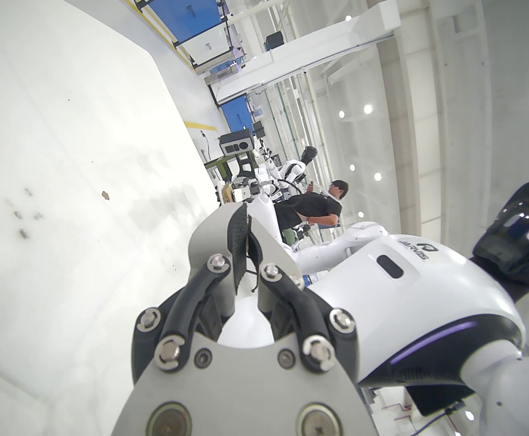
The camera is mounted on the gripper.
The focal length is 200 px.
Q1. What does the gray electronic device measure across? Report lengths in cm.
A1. 4 cm.

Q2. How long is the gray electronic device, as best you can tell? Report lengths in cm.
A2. 7 cm.

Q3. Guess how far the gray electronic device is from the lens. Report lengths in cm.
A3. 39 cm.

